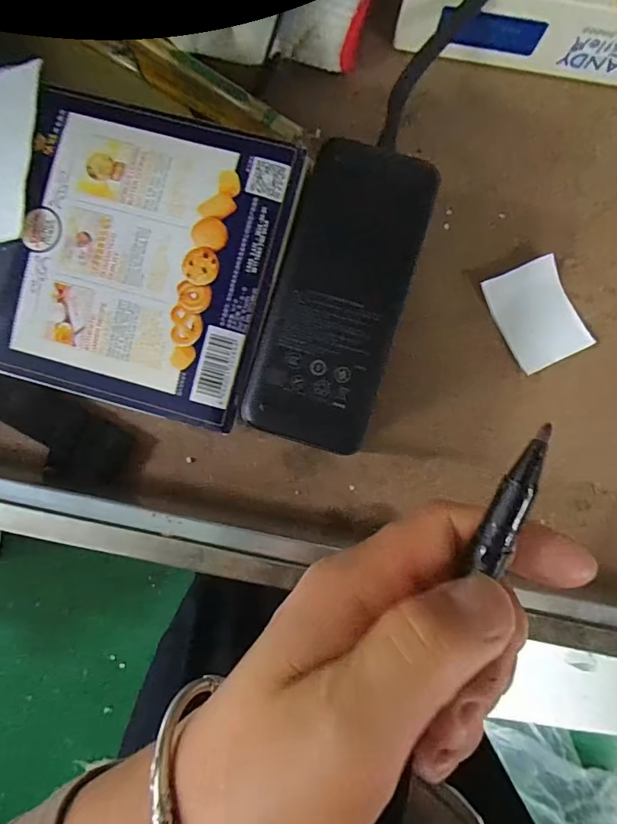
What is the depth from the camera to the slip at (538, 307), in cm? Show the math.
Opposite edges: (512, 269), (558, 362)
Physical size across the line of sight ≈ 5.4 cm
Size in pixels = √((558 - 512)² + (362 - 269)²) = 104 px
Focal length ≈ 470 px
Depth = focal length × physical size / size in pixels = 470 × 5.4 / 104 = 24.4 cm
